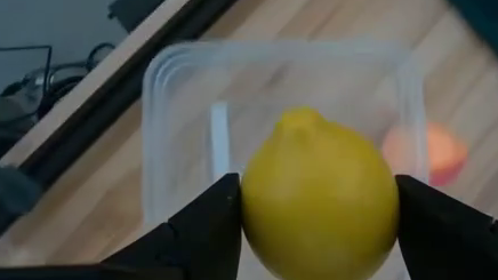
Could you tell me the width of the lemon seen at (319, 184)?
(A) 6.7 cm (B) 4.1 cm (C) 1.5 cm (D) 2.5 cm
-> (B)
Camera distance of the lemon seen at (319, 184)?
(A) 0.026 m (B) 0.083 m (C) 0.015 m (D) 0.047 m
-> (B)
